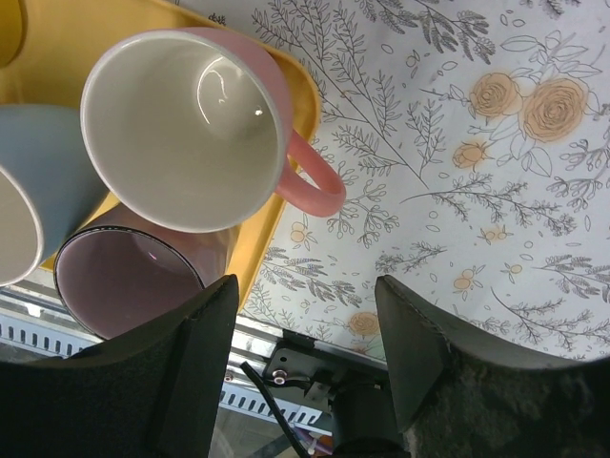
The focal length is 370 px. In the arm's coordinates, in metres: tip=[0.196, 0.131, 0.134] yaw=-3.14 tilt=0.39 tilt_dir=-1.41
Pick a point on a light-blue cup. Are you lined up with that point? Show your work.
Light-blue cup: pixel (51, 188)
Spot straight below the gripper: (320, 173)
Error right in the image ~ -0.128 m
Error up in the image ~ 0.022 m (measured in the arm's xy plane; from this camera angle, the point appears below the landing spot)
Image right, in the arm's axes = (cos(yaw), sin(yaw)) = (cos(-3.14), sin(-3.14)) = (-1.000, -0.002)
Image up, in the arm's axes = (-sin(yaw), cos(yaw)) = (0.002, -1.000)
Move = error right * image right + error up * image up = -0.128 * (-1.000, -0.002) + 0.022 * (0.002, -1.000) = (0.128, -0.022) m
Target = tip + move = (0.196, 0.131) + (0.128, -0.022) = (0.324, 0.109) m
Length of the move = sqrt(0.128**2 + (-0.022)**2) = 0.130 m
Lined up (within 0.02 m)? 0.130 >= 0.02, so no
